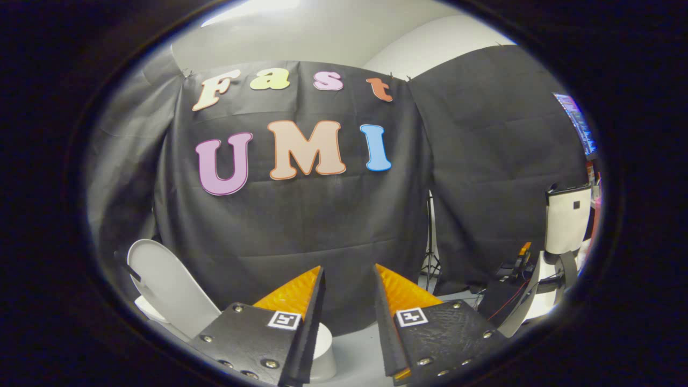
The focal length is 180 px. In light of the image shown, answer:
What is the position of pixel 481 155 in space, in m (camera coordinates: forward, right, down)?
(0.754, 0.752, -0.291)

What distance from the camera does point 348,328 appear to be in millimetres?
780

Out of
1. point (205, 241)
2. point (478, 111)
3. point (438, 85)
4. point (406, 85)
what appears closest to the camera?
point (205, 241)

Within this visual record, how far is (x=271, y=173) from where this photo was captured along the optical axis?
27.55 inches

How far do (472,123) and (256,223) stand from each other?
51.59 inches

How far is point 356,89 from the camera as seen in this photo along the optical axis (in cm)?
89.9

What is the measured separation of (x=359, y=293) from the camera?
2.641 feet

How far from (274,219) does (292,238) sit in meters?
0.13

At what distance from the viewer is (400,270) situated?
91.2cm

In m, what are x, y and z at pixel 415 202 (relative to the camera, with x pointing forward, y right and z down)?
(0.966, 0.388, 0.015)

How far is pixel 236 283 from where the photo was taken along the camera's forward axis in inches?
25.43

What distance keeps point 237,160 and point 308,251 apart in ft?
1.87

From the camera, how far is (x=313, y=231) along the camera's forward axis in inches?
30.00

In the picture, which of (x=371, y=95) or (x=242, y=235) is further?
(x=371, y=95)

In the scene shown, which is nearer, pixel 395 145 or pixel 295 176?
pixel 295 176

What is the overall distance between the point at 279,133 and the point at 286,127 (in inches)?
1.82

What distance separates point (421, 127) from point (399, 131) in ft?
0.78

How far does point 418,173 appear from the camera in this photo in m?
0.98

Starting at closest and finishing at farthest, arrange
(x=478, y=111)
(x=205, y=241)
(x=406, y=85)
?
(x=205, y=241), (x=478, y=111), (x=406, y=85)

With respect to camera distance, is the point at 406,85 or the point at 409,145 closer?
the point at 409,145

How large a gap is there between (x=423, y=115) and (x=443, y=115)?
17.8cm

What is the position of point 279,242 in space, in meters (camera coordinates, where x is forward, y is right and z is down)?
(0.716, -0.306, 0.210)

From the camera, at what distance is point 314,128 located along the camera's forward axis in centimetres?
76.5
